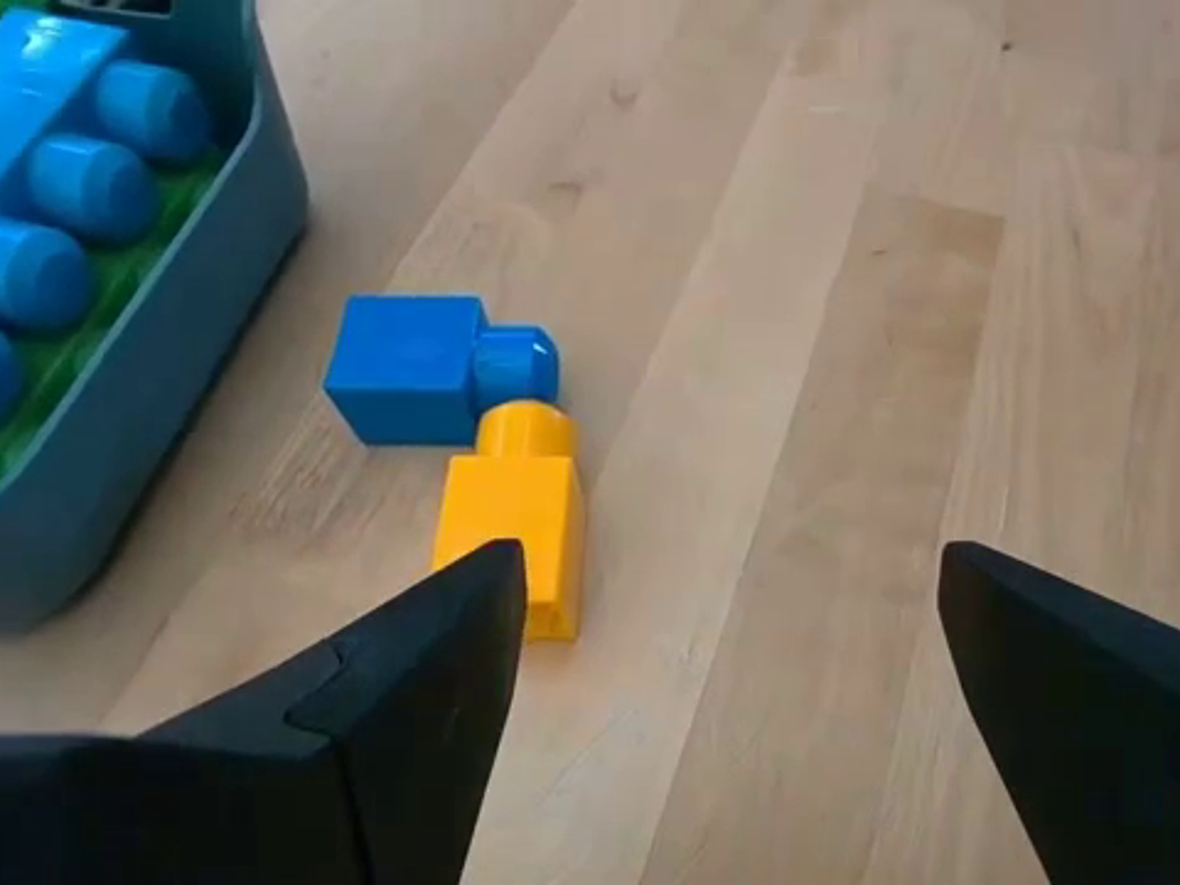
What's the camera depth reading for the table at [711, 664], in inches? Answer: Approximately 7.9 in.
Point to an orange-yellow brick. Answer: [515, 512]
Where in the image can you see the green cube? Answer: I don't see the green cube anywhere in the frame.
